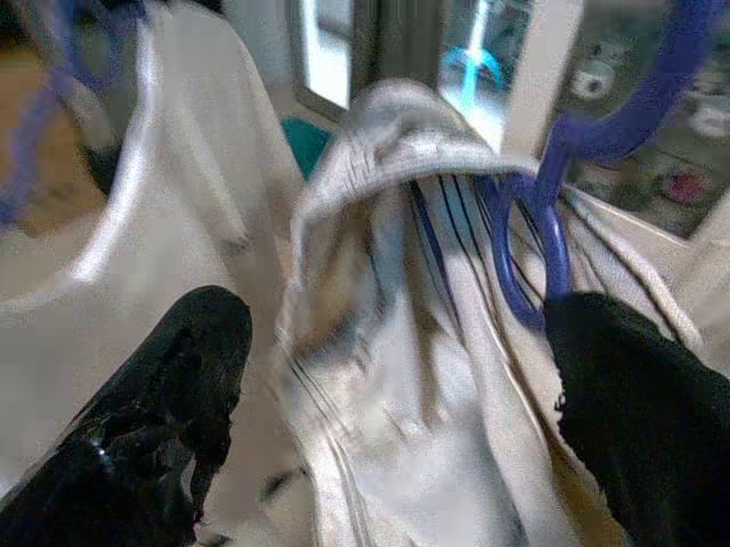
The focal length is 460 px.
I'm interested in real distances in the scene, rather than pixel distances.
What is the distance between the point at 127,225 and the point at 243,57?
0.20 meters

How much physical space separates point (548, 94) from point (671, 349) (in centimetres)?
64.4

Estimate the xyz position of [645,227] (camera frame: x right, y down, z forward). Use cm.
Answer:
(39.9, -6.3, 64.7)

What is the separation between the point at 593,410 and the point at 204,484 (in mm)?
71

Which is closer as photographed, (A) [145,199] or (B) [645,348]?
(B) [645,348]

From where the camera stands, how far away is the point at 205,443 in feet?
0.25

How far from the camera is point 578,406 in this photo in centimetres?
8.8

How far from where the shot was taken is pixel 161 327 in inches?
3.13

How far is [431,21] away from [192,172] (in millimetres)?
800

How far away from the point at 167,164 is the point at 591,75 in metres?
0.59

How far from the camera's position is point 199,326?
81 mm

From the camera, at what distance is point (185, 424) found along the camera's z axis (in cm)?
7.1

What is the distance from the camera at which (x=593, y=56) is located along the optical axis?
2.052 ft

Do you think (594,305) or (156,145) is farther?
(156,145)

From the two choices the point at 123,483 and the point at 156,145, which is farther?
the point at 156,145

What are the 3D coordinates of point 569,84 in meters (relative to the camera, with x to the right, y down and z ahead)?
(0.284, -0.263, 0.632)

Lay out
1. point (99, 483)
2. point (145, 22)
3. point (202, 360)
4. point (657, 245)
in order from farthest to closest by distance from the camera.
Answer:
point (657, 245)
point (145, 22)
point (202, 360)
point (99, 483)

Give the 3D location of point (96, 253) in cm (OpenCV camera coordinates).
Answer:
(-14.7, -1.0, 24.3)

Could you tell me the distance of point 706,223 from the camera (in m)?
0.58

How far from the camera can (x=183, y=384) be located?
71 mm

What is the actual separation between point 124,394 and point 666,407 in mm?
80

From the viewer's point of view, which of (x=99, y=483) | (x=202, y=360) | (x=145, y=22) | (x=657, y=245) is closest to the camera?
(x=99, y=483)

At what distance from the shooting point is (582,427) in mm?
87
